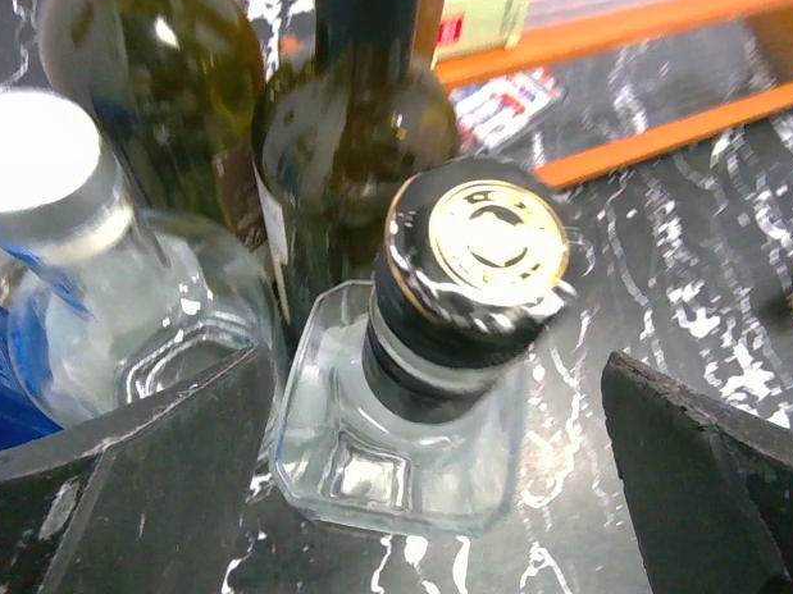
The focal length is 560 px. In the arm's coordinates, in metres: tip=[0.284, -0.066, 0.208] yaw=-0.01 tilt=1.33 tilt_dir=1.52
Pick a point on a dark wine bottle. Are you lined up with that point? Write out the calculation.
Dark wine bottle: pixel (355, 117)
Spot straight below the gripper: (375, 467)
Offset right in the picture ~ -0.026 m
Offset up in the picture ~ 0.071 m
Picture right, in the arm's axes = (cos(yaw), sin(yaw)) = (cos(-0.01), sin(-0.01)) = (1.000, -0.010)
Picture up, in the arm's axes = (-sin(yaw), cos(yaw)) = (0.010, 1.000)
Move = offset right * picture right + offset up * picture up = -0.026 * (1.000, -0.010) + 0.071 * (0.010, 1.000) = (-0.025, 0.071) m
Target = tip + move = (0.284, -0.066) + (-0.025, 0.071) = (0.259, 0.005) m
Distance to move = sqrt((-0.025)**2 + 0.071**2) = 0.075 m
Lined up (within 0.02 m)? 0.075 >= 0.02, so no
